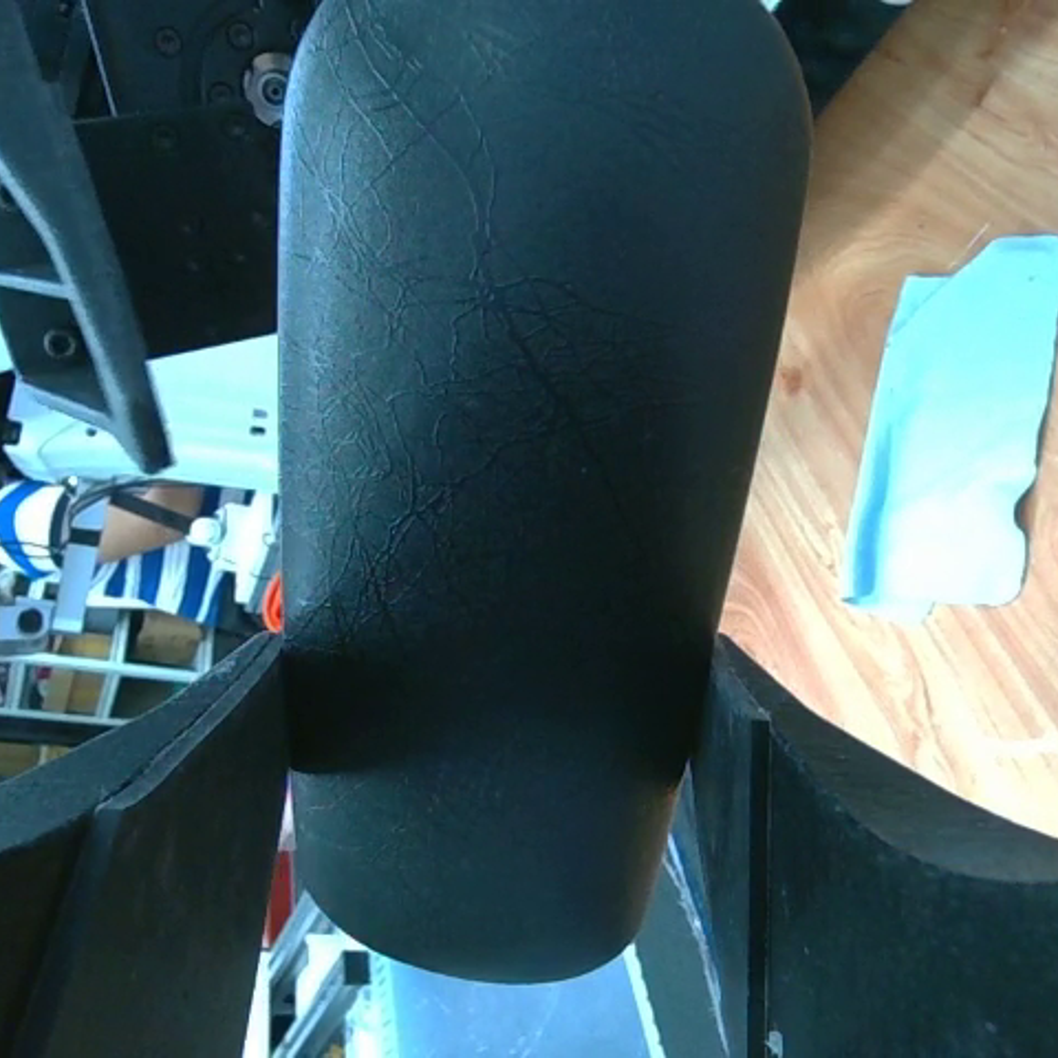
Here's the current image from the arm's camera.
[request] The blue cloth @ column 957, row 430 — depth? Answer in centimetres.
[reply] 36.3 centimetres.
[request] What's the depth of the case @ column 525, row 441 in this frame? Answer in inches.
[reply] 4.2 inches.
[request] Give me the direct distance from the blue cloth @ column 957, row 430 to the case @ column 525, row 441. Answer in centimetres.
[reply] 30.6 centimetres.
